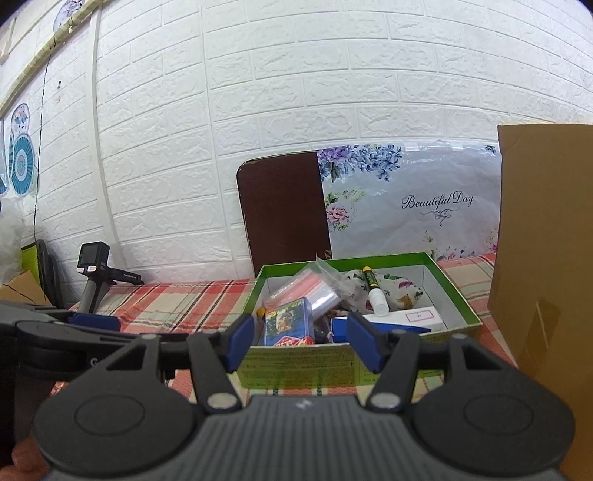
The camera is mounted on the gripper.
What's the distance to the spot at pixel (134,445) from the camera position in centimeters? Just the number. 4
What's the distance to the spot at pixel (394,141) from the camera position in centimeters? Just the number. 50
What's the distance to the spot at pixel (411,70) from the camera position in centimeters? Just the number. 45
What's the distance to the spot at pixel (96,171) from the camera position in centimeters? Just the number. 53
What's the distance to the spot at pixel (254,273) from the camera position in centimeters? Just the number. 60
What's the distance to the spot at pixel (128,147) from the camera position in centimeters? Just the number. 52
